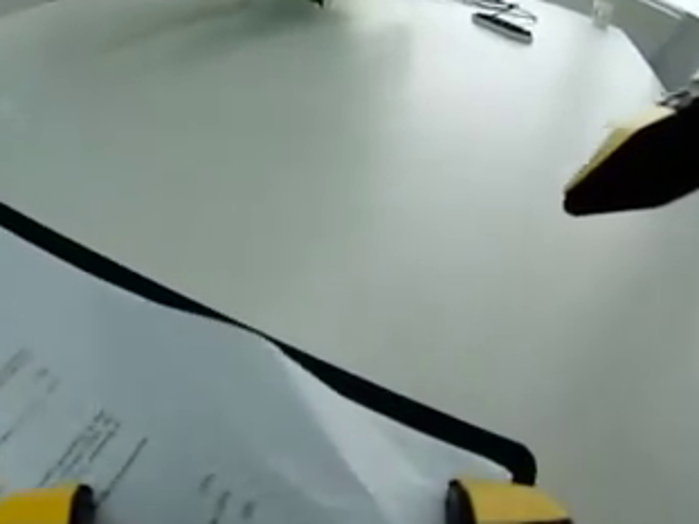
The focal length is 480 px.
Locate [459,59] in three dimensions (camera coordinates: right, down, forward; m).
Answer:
(0.131, -0.227, 0.495)

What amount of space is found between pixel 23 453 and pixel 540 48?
78.0cm

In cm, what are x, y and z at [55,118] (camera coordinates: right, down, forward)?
(-21.7, -11.2, 29.4)

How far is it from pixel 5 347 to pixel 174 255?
0.083 m

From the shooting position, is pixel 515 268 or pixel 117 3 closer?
pixel 515 268

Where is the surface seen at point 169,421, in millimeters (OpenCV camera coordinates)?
(-52, 48, 128)

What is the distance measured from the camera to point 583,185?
0.416 feet

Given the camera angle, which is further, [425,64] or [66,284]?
[425,64]

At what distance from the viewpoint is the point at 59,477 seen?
10.6 centimetres

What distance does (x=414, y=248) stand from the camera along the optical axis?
0.220 m

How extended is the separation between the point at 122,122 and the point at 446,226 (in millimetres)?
226

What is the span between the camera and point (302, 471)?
12.2 centimetres

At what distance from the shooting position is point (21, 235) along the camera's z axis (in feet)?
0.621

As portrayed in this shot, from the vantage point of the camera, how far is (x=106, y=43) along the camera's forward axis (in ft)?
1.498

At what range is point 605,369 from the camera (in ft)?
0.584

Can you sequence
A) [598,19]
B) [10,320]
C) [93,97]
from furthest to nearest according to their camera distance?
[598,19] → [93,97] → [10,320]

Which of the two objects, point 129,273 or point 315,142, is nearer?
point 129,273

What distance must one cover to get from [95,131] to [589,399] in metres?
0.324

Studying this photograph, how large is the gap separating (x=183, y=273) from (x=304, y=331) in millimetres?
58

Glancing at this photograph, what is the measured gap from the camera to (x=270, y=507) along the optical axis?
11.2cm

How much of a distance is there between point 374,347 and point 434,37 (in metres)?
0.524

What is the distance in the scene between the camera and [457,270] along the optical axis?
0.213 metres

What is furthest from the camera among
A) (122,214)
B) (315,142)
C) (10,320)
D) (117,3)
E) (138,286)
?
(117,3)
